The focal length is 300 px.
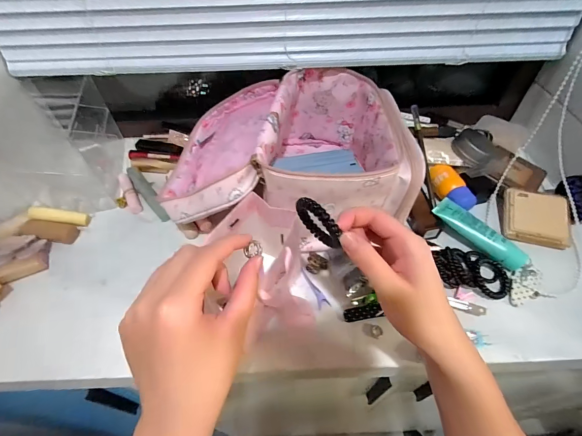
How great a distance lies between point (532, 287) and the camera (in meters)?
0.357

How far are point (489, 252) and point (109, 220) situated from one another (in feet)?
1.724

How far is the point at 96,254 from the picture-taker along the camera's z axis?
416 mm

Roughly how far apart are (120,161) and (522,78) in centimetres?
69.9

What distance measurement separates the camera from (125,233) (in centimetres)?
43.7

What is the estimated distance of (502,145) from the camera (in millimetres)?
502

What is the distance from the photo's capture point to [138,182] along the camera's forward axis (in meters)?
0.489

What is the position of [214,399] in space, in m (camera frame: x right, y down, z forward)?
(-0.045, 0.109, 0.181)

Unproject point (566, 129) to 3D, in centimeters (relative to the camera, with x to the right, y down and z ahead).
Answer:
(38.8, -12.4, 42.7)

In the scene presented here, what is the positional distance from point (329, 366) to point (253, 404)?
1.024 m

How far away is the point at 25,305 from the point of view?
1.222 ft

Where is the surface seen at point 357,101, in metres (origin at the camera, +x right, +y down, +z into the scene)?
(0.103, -0.180, 0.470)

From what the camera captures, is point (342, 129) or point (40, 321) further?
point (342, 129)

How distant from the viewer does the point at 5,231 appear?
0.429 meters

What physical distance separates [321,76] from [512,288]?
39.5 centimetres

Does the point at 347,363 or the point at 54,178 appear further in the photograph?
the point at 54,178

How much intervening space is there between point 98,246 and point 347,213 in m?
0.367

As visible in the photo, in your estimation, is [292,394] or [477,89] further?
[292,394]

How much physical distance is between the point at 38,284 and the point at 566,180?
71.7 centimetres

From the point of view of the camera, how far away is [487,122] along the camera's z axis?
54.2 cm

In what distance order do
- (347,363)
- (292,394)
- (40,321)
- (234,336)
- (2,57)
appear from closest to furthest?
(234,336) → (347,363) → (40,321) → (2,57) → (292,394)

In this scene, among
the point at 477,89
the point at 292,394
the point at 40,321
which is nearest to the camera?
the point at 40,321

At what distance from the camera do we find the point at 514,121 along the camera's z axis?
0.546m
